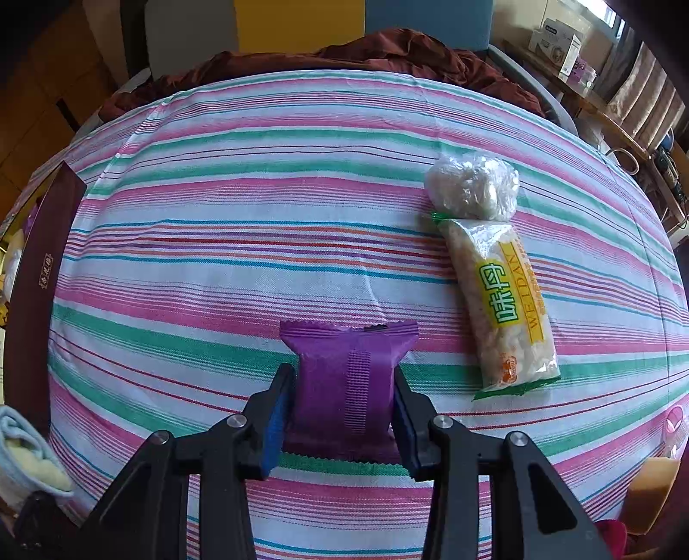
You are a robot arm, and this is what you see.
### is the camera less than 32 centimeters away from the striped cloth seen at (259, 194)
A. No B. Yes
B

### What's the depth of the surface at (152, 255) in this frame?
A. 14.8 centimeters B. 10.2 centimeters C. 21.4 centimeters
A

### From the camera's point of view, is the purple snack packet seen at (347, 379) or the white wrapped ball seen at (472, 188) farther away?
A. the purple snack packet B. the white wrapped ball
B

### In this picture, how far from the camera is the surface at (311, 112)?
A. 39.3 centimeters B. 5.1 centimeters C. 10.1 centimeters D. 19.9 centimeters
D

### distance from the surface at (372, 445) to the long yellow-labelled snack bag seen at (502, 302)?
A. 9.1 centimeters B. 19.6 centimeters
A

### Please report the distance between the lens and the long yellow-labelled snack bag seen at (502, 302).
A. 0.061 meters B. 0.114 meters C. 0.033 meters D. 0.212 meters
B

